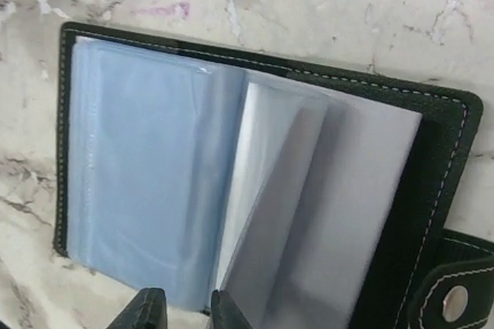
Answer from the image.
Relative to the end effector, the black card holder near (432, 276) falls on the right.
